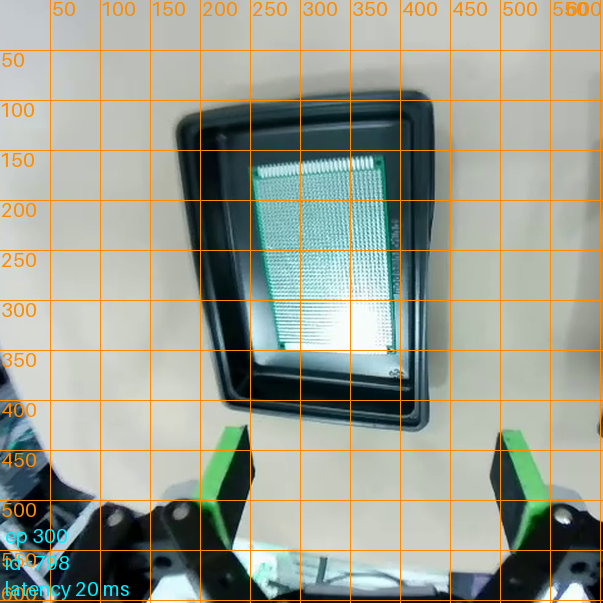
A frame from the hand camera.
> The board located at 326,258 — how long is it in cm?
12.1
